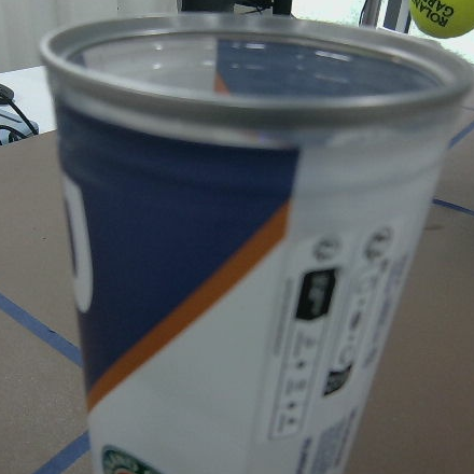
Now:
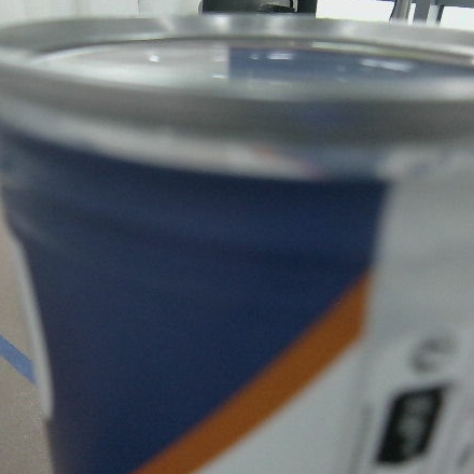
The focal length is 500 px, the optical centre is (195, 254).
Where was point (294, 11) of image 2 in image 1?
[270, 1]
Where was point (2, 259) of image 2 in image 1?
out of view
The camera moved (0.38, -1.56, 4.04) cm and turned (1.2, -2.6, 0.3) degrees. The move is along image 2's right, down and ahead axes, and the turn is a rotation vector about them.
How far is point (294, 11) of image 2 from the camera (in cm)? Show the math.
Same point in image 1: (270, 1)
Lens distortion: small
Corrected for the turn = (270, 1) rotated by (-1.2, 2.6, -0.3) degrees = (291, 12)
Shift in x = 291 − 294 = -3 px, too small to triangulate
Depth by eye ≈ 114.0 cm
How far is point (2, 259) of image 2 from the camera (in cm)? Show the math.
Same point in image 1: out of view, so can't triangulate
Depth by eye ≈ 40.9 cm
